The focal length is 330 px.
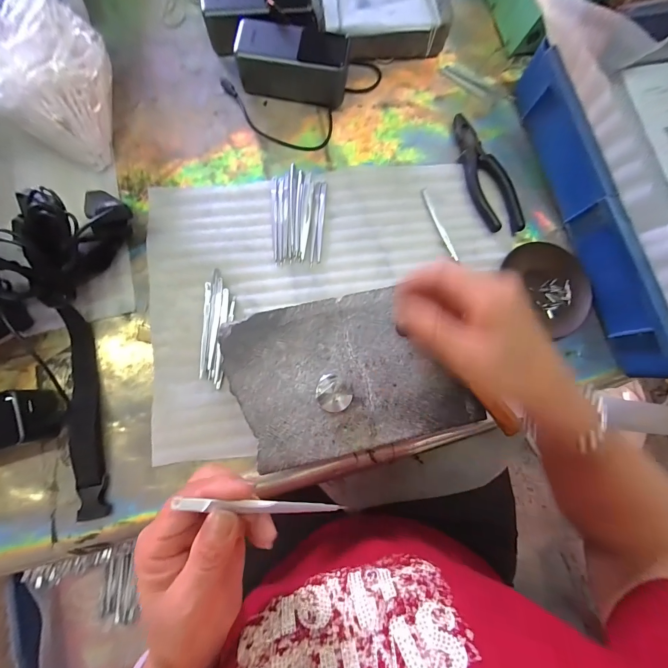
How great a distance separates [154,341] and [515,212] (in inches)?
18.06

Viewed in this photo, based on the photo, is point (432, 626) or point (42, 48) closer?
point (432, 626)

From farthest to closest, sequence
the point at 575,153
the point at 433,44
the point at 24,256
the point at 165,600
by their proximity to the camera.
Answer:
the point at 433,44, the point at 575,153, the point at 24,256, the point at 165,600

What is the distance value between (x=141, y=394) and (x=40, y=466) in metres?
0.122

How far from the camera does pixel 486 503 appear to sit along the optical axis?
0.503 meters

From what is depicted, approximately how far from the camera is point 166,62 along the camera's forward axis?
429 millimetres

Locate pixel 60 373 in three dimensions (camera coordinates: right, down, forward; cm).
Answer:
(-30.1, 4.4, 36.0)

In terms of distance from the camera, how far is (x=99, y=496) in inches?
13.21

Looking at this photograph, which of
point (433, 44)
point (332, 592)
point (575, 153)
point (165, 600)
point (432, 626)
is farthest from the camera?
point (433, 44)

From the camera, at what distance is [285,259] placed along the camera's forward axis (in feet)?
1.272

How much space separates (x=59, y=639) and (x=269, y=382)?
2.126 ft

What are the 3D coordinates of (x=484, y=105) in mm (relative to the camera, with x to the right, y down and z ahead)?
(204, -310, 444)

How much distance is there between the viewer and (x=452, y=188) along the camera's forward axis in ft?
1.354

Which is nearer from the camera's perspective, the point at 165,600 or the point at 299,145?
the point at 165,600

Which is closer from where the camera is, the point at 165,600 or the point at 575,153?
the point at 165,600

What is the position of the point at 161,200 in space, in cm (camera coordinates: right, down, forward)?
(-20.6, -15.9, 39.1)

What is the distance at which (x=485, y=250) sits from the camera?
0.412m

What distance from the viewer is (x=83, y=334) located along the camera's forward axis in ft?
1.189

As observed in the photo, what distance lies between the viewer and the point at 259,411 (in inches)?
12.20

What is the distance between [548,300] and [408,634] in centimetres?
37.2

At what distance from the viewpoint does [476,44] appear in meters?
0.464

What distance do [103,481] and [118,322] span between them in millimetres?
168

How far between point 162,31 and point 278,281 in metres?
0.380
